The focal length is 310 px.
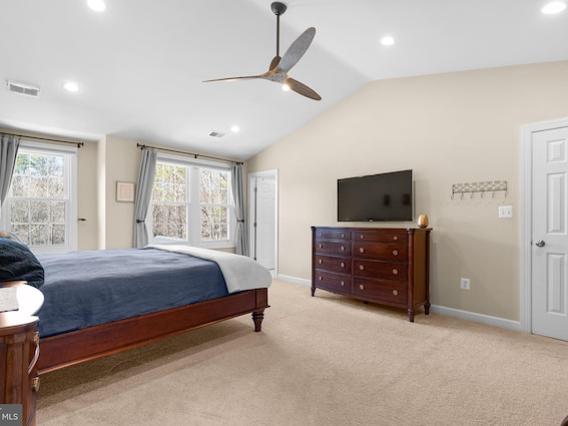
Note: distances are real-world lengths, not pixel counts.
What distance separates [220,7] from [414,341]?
11.4 ft

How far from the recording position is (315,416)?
1.78 metres

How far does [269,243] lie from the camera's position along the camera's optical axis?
6712mm

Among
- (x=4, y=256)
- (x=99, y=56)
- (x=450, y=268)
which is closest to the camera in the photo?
(x=4, y=256)

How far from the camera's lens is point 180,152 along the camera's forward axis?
216 inches

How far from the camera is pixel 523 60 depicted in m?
3.14

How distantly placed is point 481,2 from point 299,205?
351 cm

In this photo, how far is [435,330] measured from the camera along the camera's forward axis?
321 centimetres

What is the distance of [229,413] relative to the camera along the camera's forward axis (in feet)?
5.87

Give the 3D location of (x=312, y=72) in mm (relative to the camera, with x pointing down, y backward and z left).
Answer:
(-1729, -3862, -339)

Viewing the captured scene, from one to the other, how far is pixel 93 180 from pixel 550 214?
19.3 ft

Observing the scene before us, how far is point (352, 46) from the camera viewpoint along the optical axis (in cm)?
332

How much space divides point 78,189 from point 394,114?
15.6ft

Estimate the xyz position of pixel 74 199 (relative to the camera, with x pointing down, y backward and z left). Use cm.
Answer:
(-20, -469, 323)

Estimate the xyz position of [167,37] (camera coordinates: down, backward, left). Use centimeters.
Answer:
(-170, -299, 113)

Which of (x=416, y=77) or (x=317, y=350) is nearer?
(x=317, y=350)

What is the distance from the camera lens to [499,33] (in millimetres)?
2754

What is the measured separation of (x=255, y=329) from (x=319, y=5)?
299cm

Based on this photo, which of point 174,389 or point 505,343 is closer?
point 174,389

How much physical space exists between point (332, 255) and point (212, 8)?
3.08 meters

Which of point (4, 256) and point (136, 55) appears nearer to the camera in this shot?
point (4, 256)

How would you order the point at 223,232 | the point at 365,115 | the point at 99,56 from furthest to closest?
the point at 223,232 → the point at 365,115 → the point at 99,56

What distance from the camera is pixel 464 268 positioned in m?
3.59
